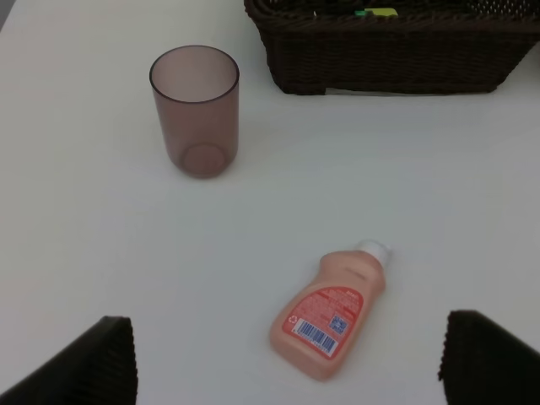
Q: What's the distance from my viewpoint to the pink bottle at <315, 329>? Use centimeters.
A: 36 cm
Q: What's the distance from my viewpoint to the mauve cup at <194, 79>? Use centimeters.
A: 44 cm
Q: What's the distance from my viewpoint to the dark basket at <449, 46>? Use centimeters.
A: 47 cm
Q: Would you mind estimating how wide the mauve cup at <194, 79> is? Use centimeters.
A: 6 cm
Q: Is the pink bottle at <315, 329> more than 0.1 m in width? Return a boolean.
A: False
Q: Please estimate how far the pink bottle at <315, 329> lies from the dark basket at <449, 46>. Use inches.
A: 12 in
